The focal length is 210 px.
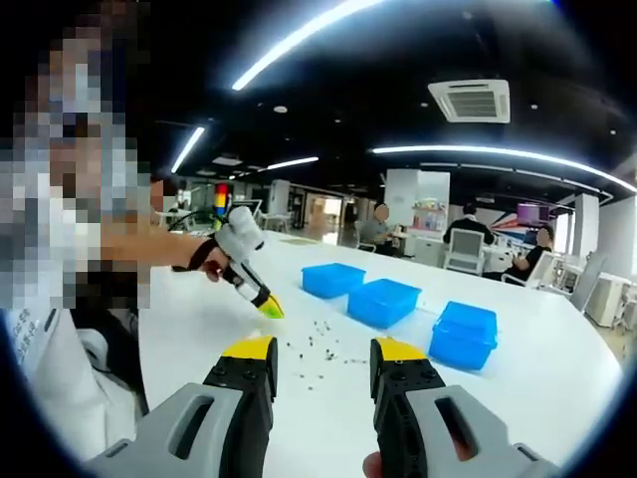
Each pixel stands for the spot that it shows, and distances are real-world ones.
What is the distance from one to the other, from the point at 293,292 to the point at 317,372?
1.028 feet

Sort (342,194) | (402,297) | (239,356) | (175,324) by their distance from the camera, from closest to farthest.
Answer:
(239,356), (175,324), (402,297), (342,194)

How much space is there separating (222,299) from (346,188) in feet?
14.703

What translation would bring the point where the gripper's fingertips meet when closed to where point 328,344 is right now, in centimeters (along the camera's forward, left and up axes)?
(20.3, 0.1, -12.1)

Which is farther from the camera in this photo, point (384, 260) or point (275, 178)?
point (275, 178)

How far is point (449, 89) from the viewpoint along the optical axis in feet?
4.776

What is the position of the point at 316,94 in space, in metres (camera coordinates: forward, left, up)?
(2.350, 0.096, 1.982)

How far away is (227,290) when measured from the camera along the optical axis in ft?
1.637

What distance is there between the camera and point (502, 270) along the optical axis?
1.992 meters

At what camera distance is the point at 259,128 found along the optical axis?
11.590 ft

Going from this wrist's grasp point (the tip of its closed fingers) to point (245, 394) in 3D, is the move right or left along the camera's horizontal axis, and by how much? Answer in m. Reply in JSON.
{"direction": "left", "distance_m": 0.038}

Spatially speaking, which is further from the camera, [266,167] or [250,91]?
[266,167]

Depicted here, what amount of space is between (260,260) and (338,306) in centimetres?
47.3

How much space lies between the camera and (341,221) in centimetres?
460.9

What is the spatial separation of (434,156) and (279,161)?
140.28 inches

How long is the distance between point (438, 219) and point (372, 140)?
1928 millimetres

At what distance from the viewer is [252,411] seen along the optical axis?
0.050 meters

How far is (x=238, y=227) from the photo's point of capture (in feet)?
1.041

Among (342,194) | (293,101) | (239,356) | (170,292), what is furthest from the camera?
(342,194)

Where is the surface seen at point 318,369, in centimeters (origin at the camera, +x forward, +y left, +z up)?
(26.0, 0.7, -18.4)

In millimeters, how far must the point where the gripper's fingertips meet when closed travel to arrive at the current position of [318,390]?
163

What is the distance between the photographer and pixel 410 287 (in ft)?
1.668

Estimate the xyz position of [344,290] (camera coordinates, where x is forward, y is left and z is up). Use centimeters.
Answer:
(56.5, -5.9, -13.5)

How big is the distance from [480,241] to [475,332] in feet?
7.338

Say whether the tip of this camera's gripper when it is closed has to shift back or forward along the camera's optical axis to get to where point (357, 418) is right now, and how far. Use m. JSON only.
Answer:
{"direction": "forward", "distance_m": 0.045}

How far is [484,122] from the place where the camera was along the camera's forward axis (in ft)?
6.297

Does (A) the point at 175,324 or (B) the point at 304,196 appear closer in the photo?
(A) the point at 175,324
